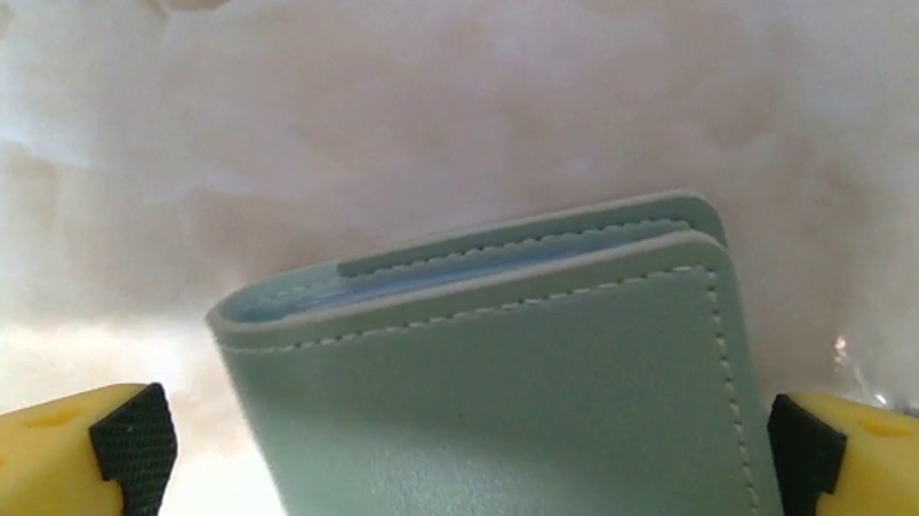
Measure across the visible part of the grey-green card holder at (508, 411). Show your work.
True size ≈ 6.8 cm
Opposite edges: (272, 473), (754, 383)
Apparent size = √((754 - 272)² + (473 - 383)²) = 490 px
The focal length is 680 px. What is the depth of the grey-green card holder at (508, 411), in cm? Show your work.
Distance from the camera = focal length · true size / apparent size = 680 · 6.8 / 490 = 9.4 cm
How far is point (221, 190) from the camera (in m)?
0.110
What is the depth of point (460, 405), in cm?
8.9
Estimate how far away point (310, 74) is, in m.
0.103
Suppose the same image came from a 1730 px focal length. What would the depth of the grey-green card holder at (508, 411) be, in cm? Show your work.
Distance from the camera = focal length · true size / apparent size = 1730 · 6.8 / 490 = 24.0 cm
